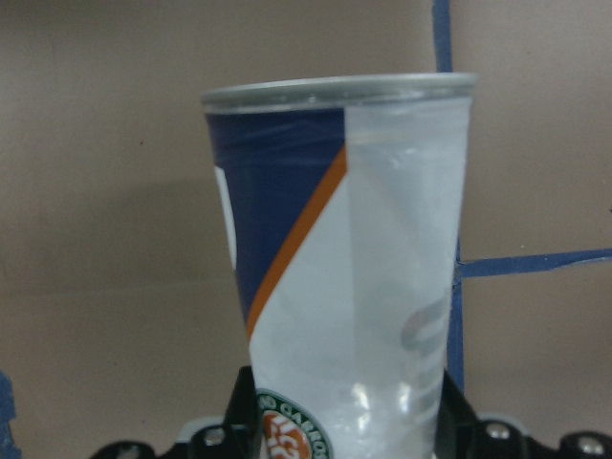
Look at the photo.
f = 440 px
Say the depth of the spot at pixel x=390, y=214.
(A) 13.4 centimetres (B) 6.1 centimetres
(A)
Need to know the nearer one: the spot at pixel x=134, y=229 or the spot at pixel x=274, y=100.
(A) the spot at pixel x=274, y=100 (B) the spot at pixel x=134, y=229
(A)
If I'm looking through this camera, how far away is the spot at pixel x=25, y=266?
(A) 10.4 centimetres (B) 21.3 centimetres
(B)
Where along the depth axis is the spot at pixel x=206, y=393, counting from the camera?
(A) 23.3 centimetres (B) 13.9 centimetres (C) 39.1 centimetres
(A)
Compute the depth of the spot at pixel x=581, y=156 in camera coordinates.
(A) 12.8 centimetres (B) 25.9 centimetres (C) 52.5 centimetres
(B)
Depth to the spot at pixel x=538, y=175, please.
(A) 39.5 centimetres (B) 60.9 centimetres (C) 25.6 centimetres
(C)
